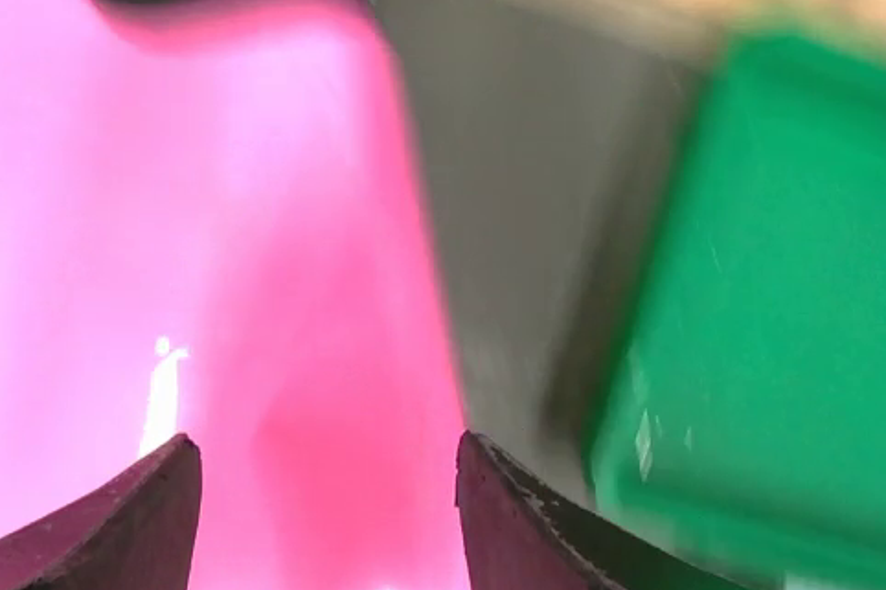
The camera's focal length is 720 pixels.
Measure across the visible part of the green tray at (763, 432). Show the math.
Physical size ≈ 26.6 cm
Edge pixels: (760, 34), (760, 578)
Size in the image = 578 - 34 = 544 px
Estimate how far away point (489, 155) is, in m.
0.39
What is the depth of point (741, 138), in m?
0.39
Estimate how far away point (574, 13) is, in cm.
38.4
